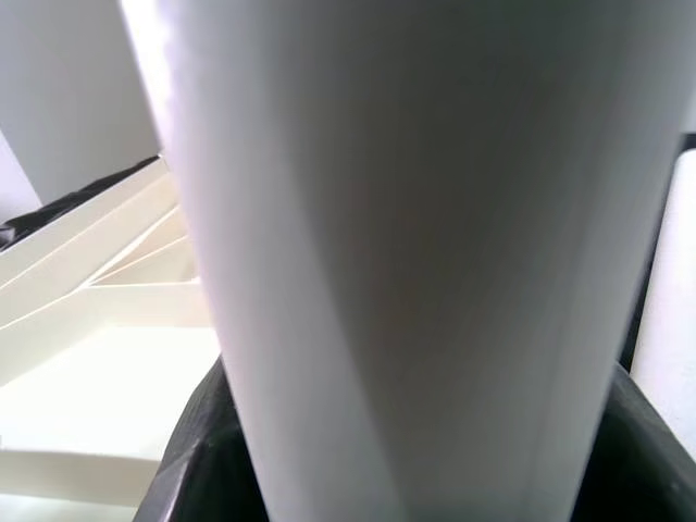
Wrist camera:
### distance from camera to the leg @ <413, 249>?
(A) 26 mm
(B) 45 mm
(B) 45 mm

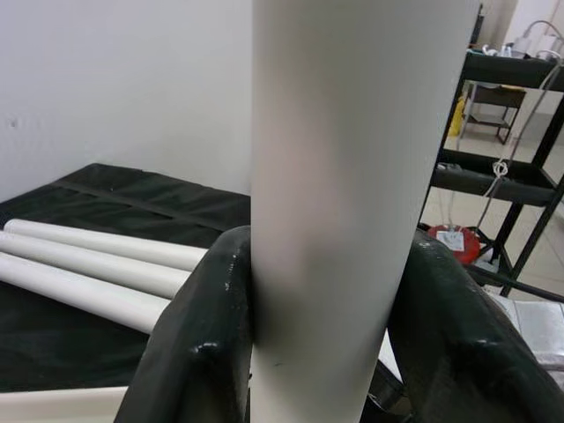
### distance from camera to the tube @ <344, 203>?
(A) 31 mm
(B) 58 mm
(B) 58 mm

